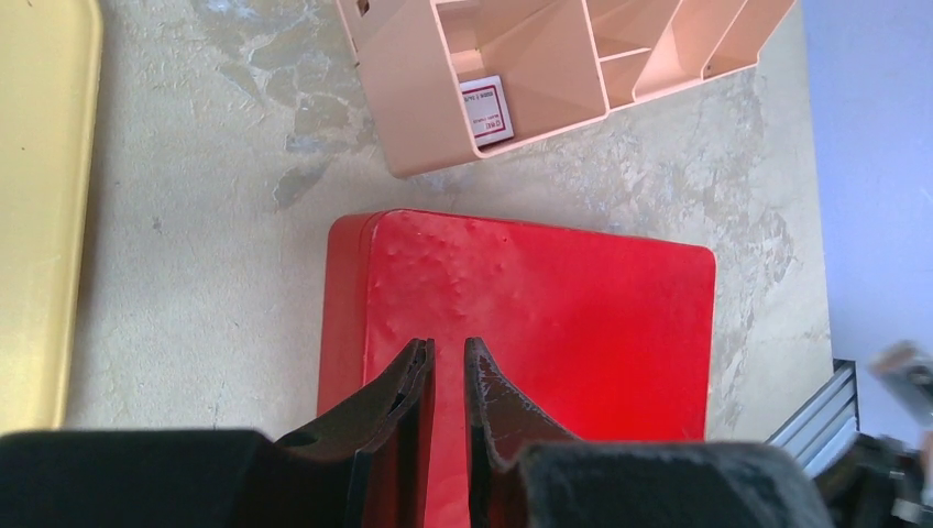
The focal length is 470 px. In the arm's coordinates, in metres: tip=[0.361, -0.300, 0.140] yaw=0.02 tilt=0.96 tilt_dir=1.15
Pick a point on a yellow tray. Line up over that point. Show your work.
Yellow tray: pixel (50, 28)
Where the gripper would land: (381, 327)
Error right in the picture ≈ -0.118 m
Error up in the picture ≈ 0.119 m
Picture right, in the arm's axes = (cos(yaw), sin(yaw)) = (cos(0.02), sin(0.02)) = (1.000, 0.020)
Picture up, in the arm's axes = (-sin(yaw), cos(yaw)) = (-0.020, 1.000)
Move = error right × picture right + error up × picture up = -0.118 × (1.000, 0.020) + 0.119 × (-0.020, 1.000) = (-0.120, 0.117) m
Goal = tip + move = (0.361, -0.300) + (-0.120, 0.117) = (0.241, -0.183) m
Length of the move = √((-0.120)² + 0.117²) = 0.168 m
Lined up before moving (within 0.02 m)? 0.168 ≥ 0.02, so no
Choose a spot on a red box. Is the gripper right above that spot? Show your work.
Red box: pixel (584, 303)
Where the gripper would land: (381, 327)
Error right in the picture ≈ 0.116 m
Error up in the picture ≈ 0.007 m
Picture right, in the arm's axes = (cos(yaw), sin(yaw)) = (cos(0.02), sin(0.02)) = (1.000, 0.020)
Picture up, in the arm's axes = (-sin(yaw), cos(yaw)) = (-0.020, 1.000)
Move = error right × picture right + error up × picture up = 0.116 × (1.000, 0.020) + 0.007 × (-0.020, 1.000) = (0.116, 0.009) m
Goal = tip + move = (0.361, -0.300) + (0.116, 0.009) = (0.477, -0.291) m
Length of the move = √(0.116² + 0.009²) = 0.116 m
Lined up (within 0.02 m)? 0.116 ≥ 0.02, so no
